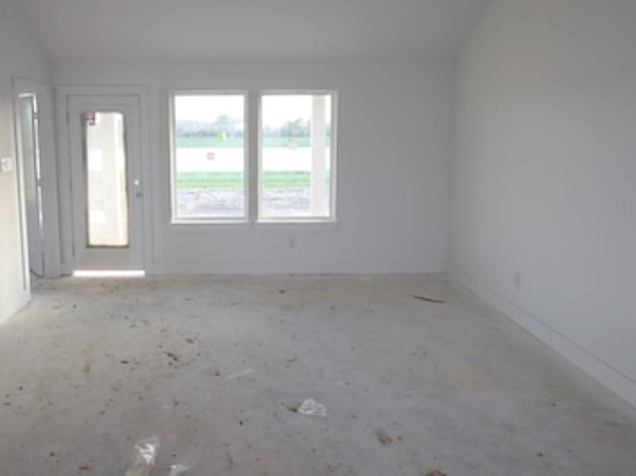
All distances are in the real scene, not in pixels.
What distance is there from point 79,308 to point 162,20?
8.92ft

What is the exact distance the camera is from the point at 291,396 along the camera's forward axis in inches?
127

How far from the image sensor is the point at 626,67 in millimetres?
3254

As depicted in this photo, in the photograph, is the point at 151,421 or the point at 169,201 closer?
the point at 151,421

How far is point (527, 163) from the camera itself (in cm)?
432

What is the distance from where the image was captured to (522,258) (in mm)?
4475

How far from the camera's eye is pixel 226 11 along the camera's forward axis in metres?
4.49

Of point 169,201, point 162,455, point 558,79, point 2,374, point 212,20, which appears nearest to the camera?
point 162,455

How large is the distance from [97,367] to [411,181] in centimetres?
369

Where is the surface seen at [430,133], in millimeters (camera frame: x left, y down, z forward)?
(-1158, -1124, 5678)

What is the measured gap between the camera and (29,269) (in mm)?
4939

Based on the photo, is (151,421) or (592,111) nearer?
(151,421)

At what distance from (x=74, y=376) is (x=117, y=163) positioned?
2.72 meters

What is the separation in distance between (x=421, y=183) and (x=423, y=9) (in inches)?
71.1

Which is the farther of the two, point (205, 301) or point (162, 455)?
point (205, 301)

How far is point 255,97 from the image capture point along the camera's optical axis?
5.42m

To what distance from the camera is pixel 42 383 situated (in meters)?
3.17

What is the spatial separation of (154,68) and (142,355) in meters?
3.00

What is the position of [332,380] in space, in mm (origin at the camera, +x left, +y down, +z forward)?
(-67, 896, 3462)

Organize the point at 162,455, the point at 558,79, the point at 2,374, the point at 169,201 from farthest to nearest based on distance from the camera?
the point at 169,201, the point at 558,79, the point at 2,374, the point at 162,455

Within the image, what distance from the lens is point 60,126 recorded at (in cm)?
507

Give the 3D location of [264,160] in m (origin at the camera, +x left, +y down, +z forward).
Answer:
(0.61, -0.86, 5.64)

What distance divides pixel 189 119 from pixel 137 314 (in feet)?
7.15
